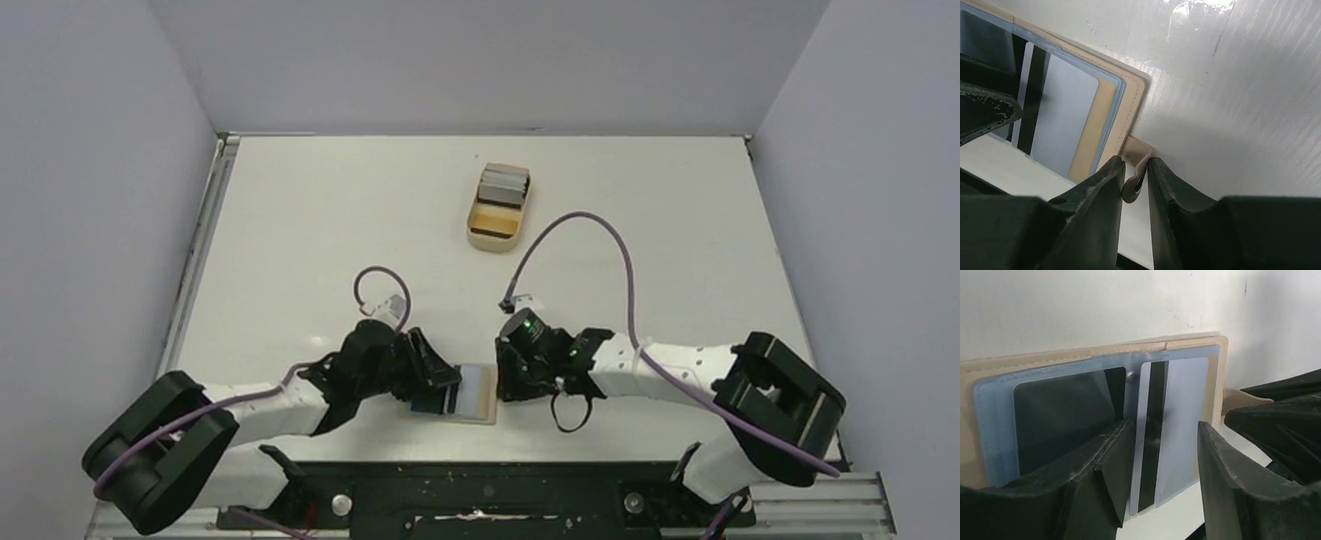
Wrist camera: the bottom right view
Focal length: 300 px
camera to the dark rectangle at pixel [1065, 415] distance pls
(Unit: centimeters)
12.8
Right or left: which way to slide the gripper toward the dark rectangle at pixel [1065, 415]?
left
